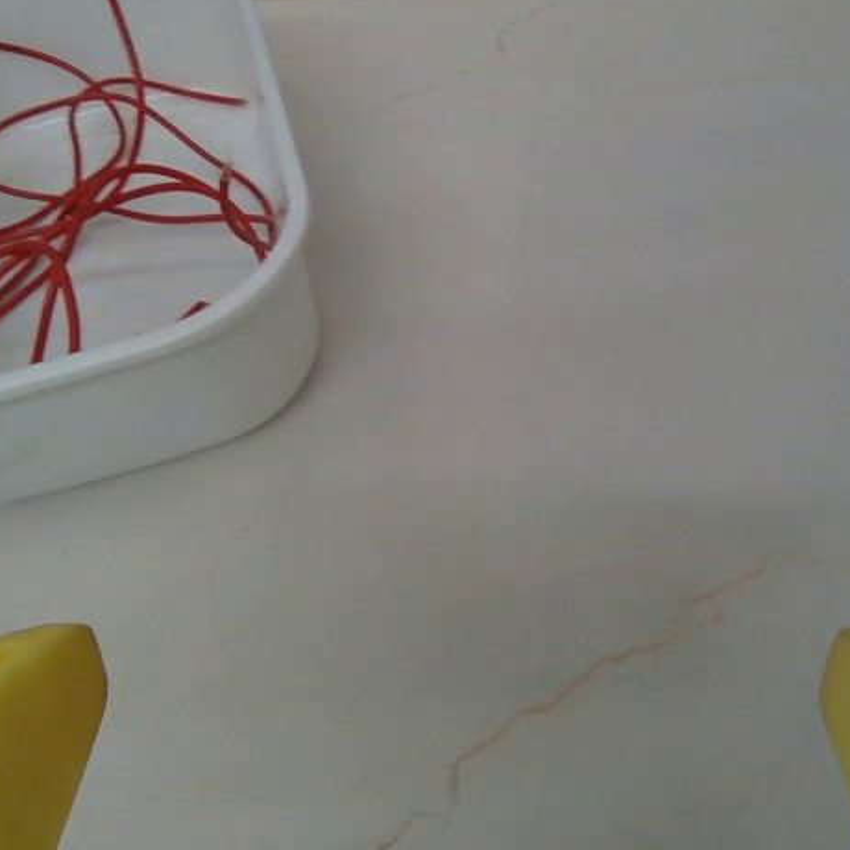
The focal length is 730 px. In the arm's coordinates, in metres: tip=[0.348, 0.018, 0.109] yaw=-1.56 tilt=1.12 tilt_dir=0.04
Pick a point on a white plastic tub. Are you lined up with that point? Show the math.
White plastic tub: pixel (157, 388)
Going straight down, the gripper lands at: (486, 797)
Offset right in the image ≈ -0.084 m
Offset up in the image ≈ 0.090 m
Image right, in the arm's axes = (cos(yaw), sin(yaw)) = (cos(-1.56), sin(-1.56)) = (0.011, -1.000)
Image up, in the arm's axes = (-sin(yaw), cos(yaw)) = (1.000, 0.011)
Move = offset right × image right + offset up × image up = -0.084 × (0.011, -1.000) + 0.090 × (1.000, 0.011) = (0.089, 0.085) m
New position = tip + move = (0.348, 0.018) + (0.089, 0.085) = (0.437, 0.103) m
Distance to move = √(0.089² + 0.085²) = 0.123 m
Lined up (within 0.02 m)? 0.123 ≥ 0.02, so no
